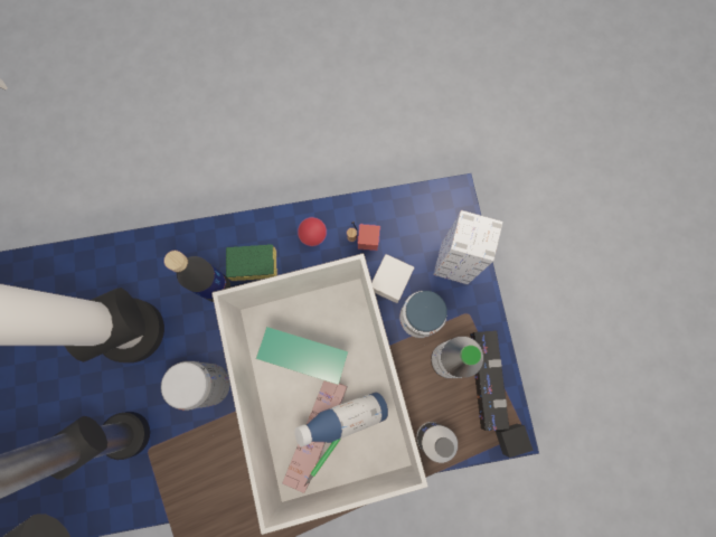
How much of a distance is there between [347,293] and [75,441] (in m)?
0.516

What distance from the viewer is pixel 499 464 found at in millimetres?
1678

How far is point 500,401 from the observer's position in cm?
90.8

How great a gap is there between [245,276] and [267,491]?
1.286 feet

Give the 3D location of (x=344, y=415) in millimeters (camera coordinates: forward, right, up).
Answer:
(785, -22, -234)

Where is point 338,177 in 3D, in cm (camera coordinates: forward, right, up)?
(191.4, -7.6, 35.4)

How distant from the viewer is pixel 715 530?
1631 mm

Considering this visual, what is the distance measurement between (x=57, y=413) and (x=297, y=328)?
48.2cm

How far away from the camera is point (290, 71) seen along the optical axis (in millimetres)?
2018

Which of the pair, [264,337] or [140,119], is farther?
[140,119]

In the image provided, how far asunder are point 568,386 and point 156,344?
1.404 m

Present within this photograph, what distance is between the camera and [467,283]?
3.255ft

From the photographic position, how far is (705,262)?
1834 millimetres

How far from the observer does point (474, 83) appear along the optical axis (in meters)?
2.003

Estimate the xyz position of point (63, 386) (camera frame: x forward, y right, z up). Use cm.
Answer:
(95.4, -57.0, -22.8)

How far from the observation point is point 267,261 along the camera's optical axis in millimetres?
969

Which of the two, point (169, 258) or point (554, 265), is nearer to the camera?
point (169, 258)

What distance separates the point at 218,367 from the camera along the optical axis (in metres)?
0.928

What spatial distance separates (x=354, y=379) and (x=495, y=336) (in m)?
0.282

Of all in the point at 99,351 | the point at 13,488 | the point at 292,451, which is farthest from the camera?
the point at 292,451

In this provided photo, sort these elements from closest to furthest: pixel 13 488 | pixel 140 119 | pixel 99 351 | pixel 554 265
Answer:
pixel 13 488, pixel 99 351, pixel 554 265, pixel 140 119

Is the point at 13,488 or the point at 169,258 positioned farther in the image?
the point at 169,258

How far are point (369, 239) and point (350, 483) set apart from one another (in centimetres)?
45.7
